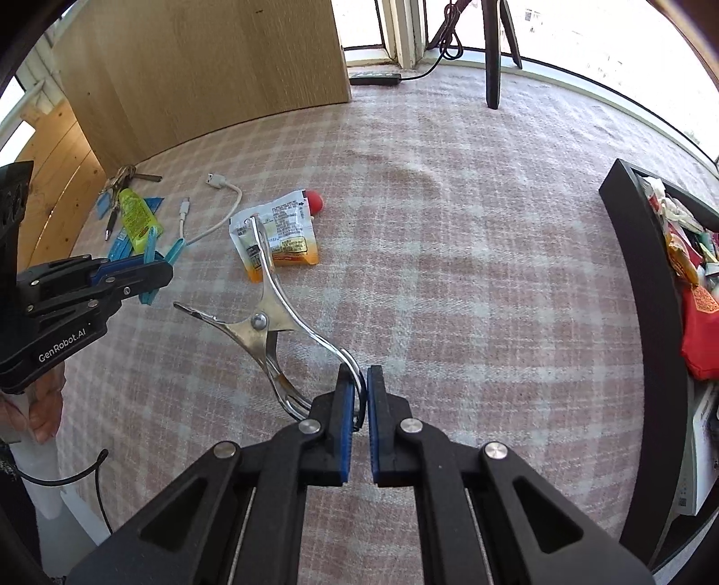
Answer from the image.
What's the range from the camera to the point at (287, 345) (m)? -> 0.191
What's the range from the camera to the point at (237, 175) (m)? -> 0.273
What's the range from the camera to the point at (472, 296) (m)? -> 0.181
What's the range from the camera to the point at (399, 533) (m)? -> 0.132
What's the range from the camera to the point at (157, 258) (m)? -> 0.168
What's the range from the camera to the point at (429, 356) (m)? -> 0.173
